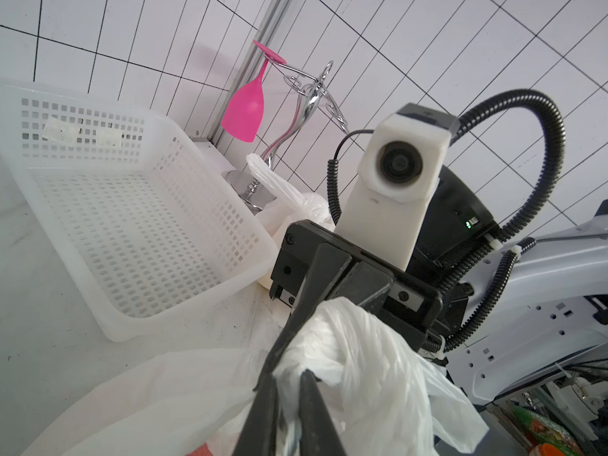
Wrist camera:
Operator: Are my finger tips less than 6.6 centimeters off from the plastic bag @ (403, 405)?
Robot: Yes
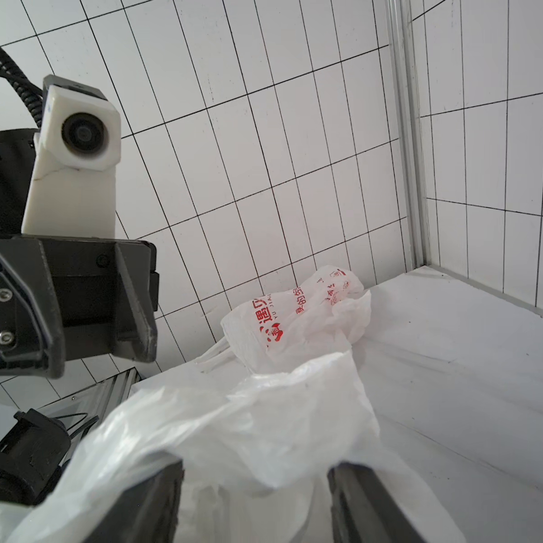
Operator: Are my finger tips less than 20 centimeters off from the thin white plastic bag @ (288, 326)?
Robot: No
